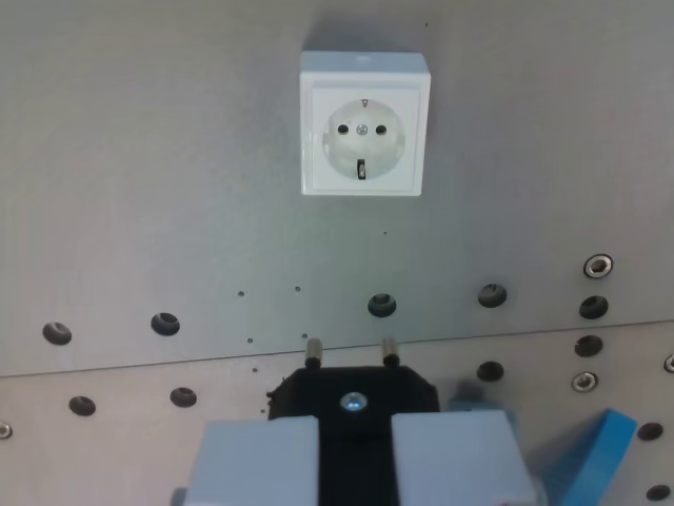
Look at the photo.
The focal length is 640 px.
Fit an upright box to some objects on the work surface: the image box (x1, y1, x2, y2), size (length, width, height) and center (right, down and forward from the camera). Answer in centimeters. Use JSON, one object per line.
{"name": "white power socket", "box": [300, 52, 431, 196], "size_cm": [6.0, 5.9, 5.2], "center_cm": [1.3, -6.8, 32.7]}

